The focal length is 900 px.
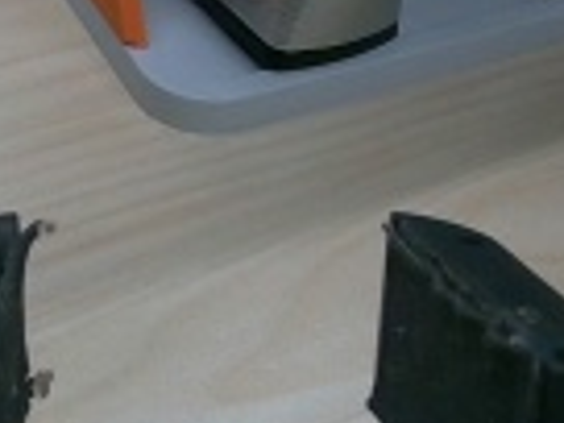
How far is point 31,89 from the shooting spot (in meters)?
0.256

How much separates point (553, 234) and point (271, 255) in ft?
0.259

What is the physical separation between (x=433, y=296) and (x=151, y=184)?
0.157 metres

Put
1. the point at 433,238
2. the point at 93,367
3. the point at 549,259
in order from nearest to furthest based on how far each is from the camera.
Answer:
the point at 433,238, the point at 93,367, the point at 549,259

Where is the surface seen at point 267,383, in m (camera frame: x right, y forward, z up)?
(-0.004, 0.205, -0.039)

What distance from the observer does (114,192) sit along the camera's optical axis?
236 mm

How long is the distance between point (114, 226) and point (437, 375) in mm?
149

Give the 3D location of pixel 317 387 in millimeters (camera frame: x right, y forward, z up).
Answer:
(7, 208, -40)

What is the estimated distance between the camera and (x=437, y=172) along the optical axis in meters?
0.265

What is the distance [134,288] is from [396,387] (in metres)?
0.125

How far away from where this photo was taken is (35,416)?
187 millimetres

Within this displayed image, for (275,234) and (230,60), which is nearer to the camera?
(275,234)

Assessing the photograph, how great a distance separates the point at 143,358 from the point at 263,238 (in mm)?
49

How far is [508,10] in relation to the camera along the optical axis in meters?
0.308

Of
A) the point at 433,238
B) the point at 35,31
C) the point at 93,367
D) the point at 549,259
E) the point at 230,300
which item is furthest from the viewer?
the point at 35,31

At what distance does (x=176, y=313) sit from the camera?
213 millimetres

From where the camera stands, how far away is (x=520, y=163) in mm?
274

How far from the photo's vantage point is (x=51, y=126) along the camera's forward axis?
0.813 feet

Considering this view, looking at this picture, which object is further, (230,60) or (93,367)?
(230,60)

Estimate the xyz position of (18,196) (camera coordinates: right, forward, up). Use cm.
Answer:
(-6.9, 22.7, 0.4)

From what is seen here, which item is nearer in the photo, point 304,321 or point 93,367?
point 93,367

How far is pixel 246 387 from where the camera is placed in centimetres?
20.4

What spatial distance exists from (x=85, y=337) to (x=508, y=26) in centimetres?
17.5
